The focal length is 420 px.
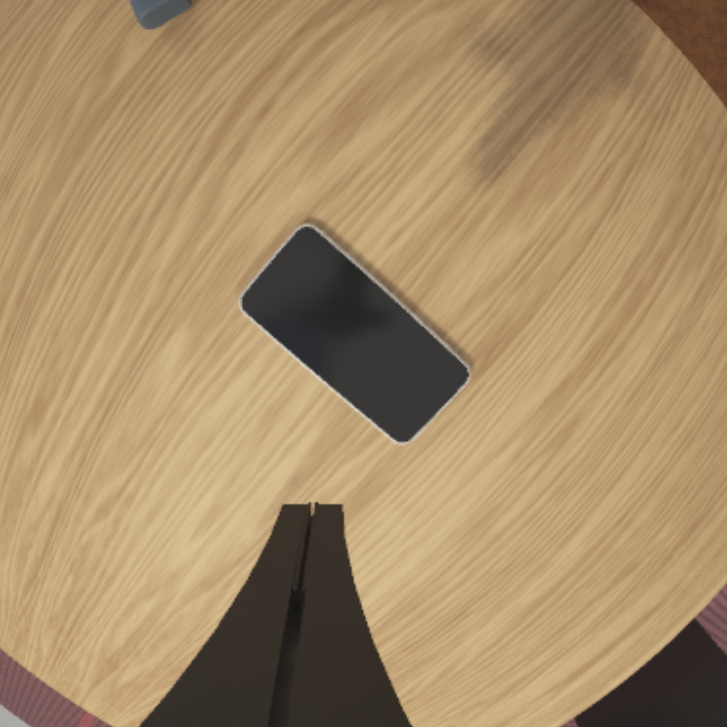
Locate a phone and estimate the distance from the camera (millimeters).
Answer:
[354, 335], 249 millimeters

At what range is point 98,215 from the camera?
0.767 ft

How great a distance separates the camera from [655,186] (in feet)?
0.782

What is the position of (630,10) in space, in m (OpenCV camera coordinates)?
(0.223, -0.286, 0.203)

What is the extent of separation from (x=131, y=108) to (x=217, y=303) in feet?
0.512

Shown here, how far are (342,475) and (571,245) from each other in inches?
8.70

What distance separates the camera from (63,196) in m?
0.229

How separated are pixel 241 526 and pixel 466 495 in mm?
168

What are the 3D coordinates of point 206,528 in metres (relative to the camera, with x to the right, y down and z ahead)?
(-0.120, 0.128, 0.288)

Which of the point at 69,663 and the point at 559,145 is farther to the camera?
the point at 69,663

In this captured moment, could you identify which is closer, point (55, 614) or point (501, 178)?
point (501, 178)

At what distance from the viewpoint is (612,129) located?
229 millimetres

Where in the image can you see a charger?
[159, 0]

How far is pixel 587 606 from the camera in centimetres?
32.4

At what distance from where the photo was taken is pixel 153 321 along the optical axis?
25.2cm

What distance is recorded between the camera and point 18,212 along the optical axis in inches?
8.99

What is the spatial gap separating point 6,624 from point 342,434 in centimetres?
55.4

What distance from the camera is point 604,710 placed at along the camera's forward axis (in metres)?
1.409

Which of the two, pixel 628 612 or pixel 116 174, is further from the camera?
pixel 628 612
